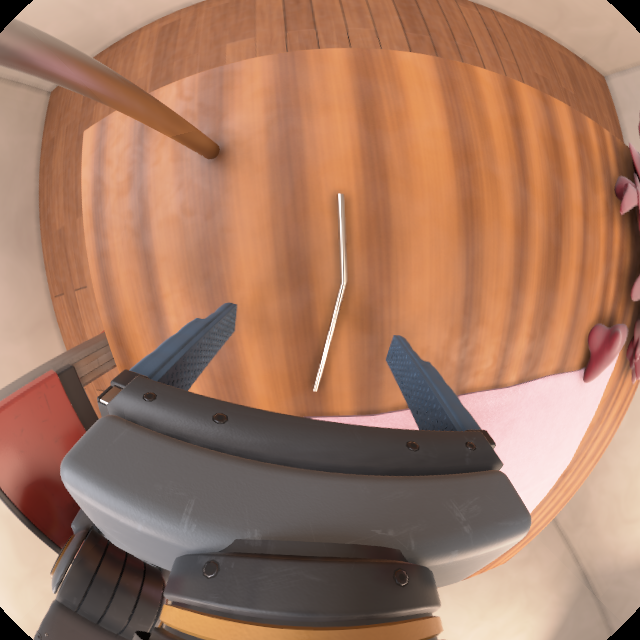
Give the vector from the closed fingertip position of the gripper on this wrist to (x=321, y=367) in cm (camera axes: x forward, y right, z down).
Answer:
(3.1, 0.6, 3.4)

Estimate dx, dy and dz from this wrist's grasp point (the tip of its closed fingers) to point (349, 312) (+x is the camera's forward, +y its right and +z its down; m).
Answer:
(0.020, 0.031, -0.017)

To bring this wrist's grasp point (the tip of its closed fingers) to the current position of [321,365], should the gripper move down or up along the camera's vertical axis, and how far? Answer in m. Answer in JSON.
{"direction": "down", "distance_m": 0.032}

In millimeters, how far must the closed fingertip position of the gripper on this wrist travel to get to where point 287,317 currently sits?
35

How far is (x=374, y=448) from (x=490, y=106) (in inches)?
12.19

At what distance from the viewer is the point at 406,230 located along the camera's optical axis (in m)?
0.204

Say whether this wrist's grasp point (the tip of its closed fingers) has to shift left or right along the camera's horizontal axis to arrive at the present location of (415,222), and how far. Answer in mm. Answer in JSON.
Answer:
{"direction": "right", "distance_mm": 87}

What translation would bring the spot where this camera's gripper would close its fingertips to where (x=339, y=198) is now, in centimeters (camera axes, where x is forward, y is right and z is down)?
(-1.7, 2.0, -10.8)

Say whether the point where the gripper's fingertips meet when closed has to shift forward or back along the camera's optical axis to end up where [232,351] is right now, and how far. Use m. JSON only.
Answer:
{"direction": "forward", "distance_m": 0.033}

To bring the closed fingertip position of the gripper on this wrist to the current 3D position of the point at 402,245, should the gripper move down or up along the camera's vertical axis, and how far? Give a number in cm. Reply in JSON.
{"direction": "up", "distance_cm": 7.4}

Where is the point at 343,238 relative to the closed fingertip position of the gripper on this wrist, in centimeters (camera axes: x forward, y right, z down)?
(-0.7, 2.4, -7.6)

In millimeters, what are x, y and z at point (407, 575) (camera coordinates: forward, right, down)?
(28, 15, 45)

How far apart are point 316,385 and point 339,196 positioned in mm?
172

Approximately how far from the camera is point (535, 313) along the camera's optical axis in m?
0.227

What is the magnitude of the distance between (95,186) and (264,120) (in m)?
0.201

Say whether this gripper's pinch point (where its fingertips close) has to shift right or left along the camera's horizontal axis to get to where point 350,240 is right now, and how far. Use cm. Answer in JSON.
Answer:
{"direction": "right", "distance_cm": 3.0}

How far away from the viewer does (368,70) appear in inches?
6.03

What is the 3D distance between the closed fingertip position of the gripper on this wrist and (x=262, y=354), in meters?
0.064

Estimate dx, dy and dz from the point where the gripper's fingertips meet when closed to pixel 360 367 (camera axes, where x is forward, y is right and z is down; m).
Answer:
(0.038, 0.044, 0.035)

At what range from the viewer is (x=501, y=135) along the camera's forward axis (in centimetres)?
16.7
